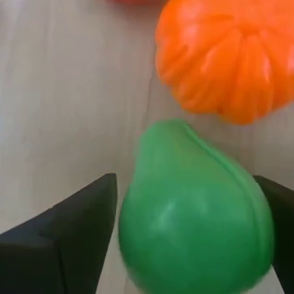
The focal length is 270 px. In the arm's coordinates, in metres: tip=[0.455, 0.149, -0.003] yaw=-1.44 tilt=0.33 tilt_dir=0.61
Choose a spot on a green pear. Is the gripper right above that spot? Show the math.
Green pear: at (194, 215)
Where the gripper would land: (187, 191)
Error right in the picture ~ 0.004 m
Error up in the picture ~ 0.001 m
Picture right, in the arm's axes = (cos(yaw), sin(yaw)) = (cos(-1.44), sin(-1.44)) = (0.130, -0.991)
Picture up, in the arm's axes = (-sin(yaw), cos(yaw)) = (0.991, 0.130)
Move = error right * picture right + error up * picture up = 0.004 * (0.130, -0.991) + 0.001 * (0.991, 0.130) = (0.002, -0.004) m
Goal = tip + move = (0.455, 0.149) + (0.002, -0.004) = (0.457, 0.145) m
Length of the move = sqrt(0.002**2 + (-0.004)**2) = 0.004 m
Lined up (within 0.02 m)? 0.004 < 0.02, so yes
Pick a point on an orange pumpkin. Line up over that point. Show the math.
Orange pumpkin: at (243, 52)
Where the gripper would land: (187, 191)
Error right in the picture ~ 0.017 m
Error up in the picture ~ 0.046 m
Picture right, in the arm's axes = (cos(yaw), sin(yaw)) = (cos(-1.44), sin(-1.44)) = (0.130, -0.991)
Picture up, in the arm's axes = (-sin(yaw), cos(yaw)) = (0.991, 0.130)
Move = error right * picture right + error up * picture up = 0.017 * (0.130, -0.991) + 0.046 * (0.991, 0.130) = (0.048, -0.011) m
Goal = tip + move = (0.455, 0.149) + (0.048, -0.011) = (0.503, 0.138) m
Length of the move = sqrt(0.048**2 + (-0.011)**2) = 0.049 m
Lined up to begin with (within 0.02 m)? 0.049 >= 0.02, so no
